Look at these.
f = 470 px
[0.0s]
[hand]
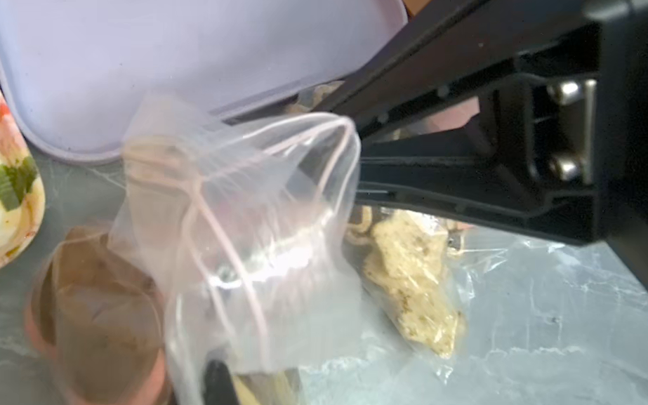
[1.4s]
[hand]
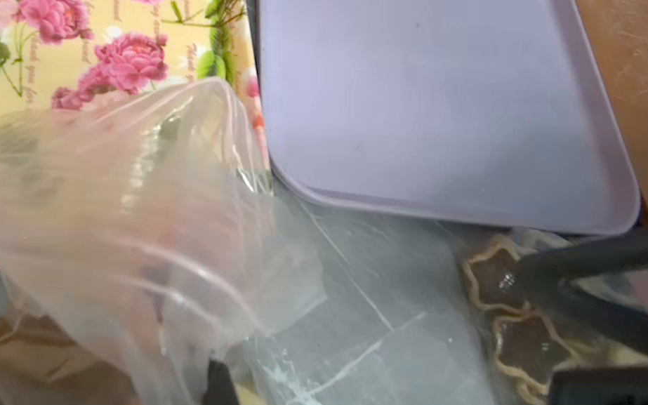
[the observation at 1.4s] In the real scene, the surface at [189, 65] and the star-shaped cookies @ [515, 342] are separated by 7.4 inches, point to point.
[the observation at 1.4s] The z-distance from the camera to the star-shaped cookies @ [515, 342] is 9.6 inches.
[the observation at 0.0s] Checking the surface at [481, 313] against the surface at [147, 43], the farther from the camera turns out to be the surface at [481, 313].
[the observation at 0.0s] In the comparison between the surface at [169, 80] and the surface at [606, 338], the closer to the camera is the surface at [169, 80].
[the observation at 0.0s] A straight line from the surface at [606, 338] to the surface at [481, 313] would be 2.7 inches long.
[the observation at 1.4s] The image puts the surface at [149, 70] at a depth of 8.1 inches.
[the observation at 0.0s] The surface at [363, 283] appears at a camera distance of 9.0 inches.
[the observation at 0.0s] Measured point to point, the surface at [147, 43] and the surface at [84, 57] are 1.2 inches apart.
